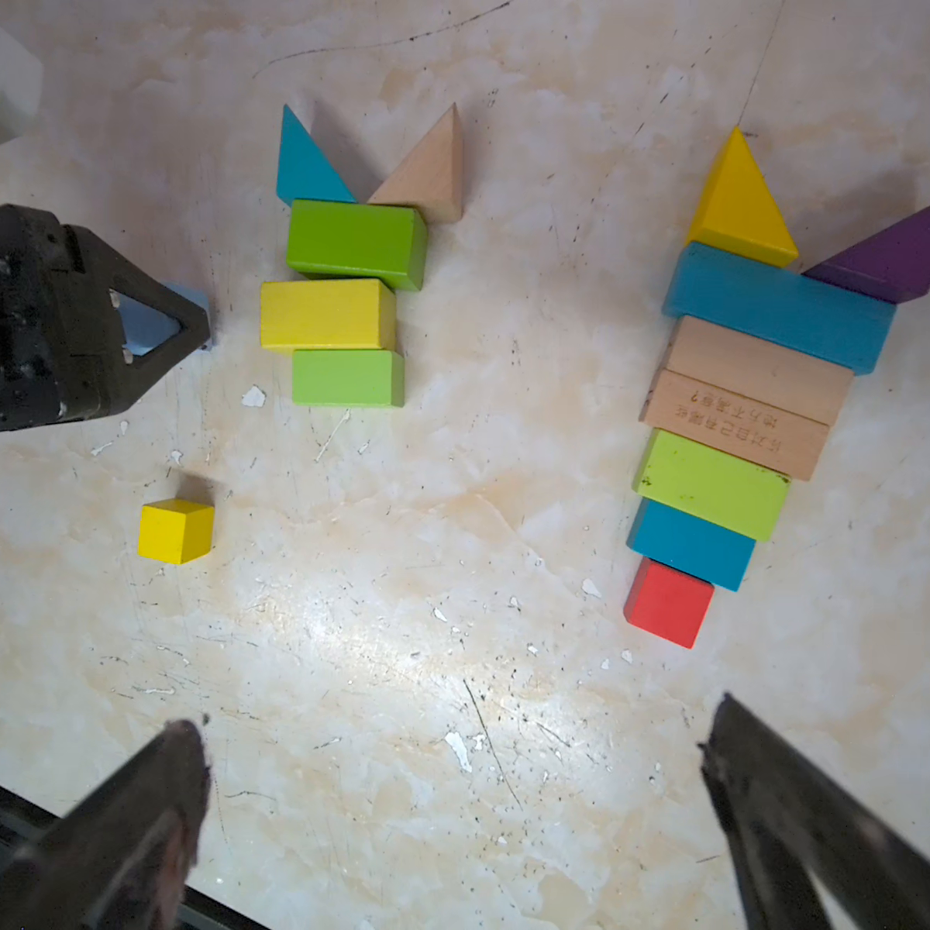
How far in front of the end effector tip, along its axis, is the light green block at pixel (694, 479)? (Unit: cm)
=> Roughly 14.5 centimetres ahead of the tips.
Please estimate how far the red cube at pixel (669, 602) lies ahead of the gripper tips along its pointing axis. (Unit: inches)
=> Roughly 4.9 inches.
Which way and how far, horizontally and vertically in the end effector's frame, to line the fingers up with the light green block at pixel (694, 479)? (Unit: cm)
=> Go 10.6 centimetres to the right and 2.9 centimetres down.
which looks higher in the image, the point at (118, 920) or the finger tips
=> In the image, the finger tips appear higher than the point at (118, 920).
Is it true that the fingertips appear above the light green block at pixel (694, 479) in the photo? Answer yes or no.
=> No.
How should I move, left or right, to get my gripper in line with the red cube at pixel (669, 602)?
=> Confirmed: right.
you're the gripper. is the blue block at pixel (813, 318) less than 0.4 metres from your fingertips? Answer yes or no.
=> yes
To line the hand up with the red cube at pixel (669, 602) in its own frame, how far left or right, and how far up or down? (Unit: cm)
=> To line the gripper up with the red cube at pixel (669, 602) in its own frame, it should move 9.6 centimetres to the right and 7.8 centimetres down.
